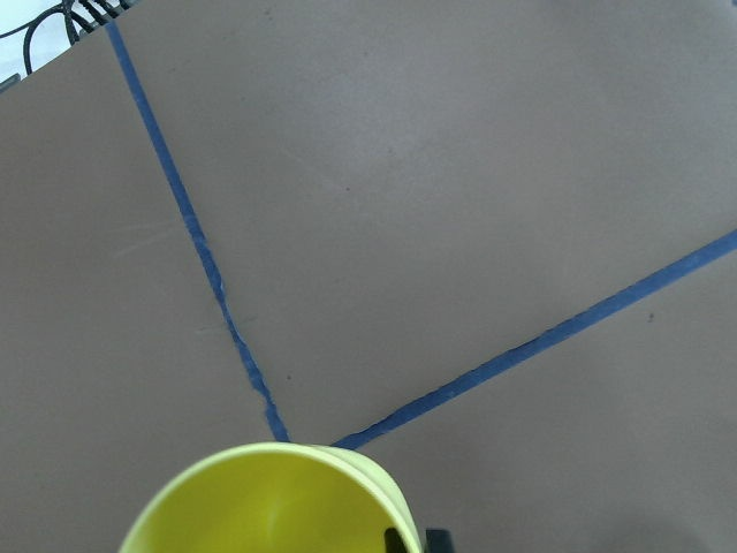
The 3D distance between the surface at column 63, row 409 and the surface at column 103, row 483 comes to 0.06 metres.
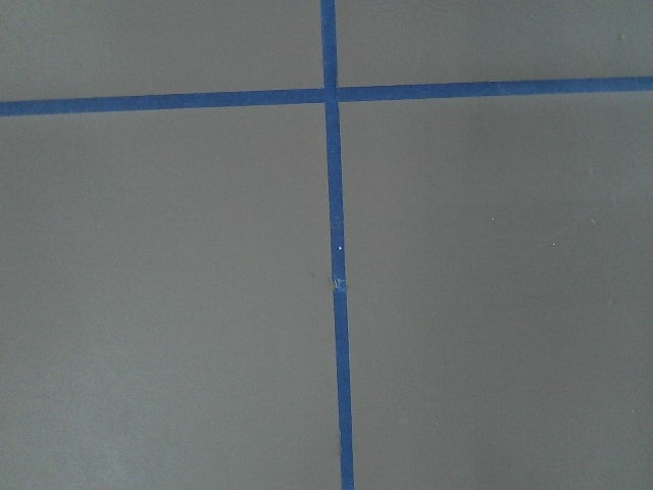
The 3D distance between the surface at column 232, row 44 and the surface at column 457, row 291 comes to 0.24 metres.
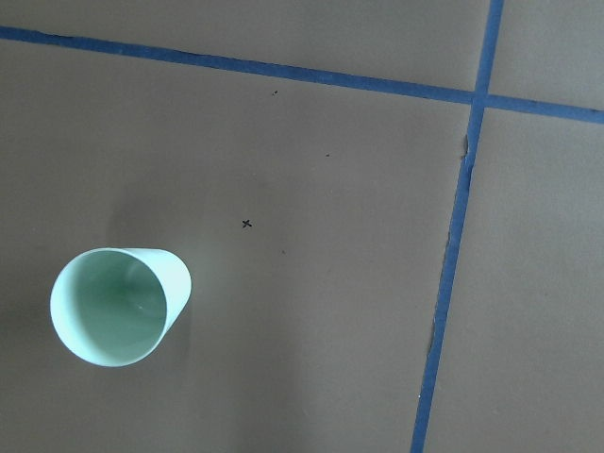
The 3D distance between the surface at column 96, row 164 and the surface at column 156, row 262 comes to 0.12 metres.
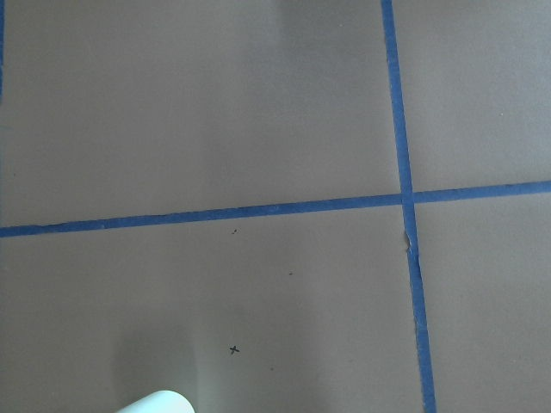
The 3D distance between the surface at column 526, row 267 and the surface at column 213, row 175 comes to 0.29 metres.
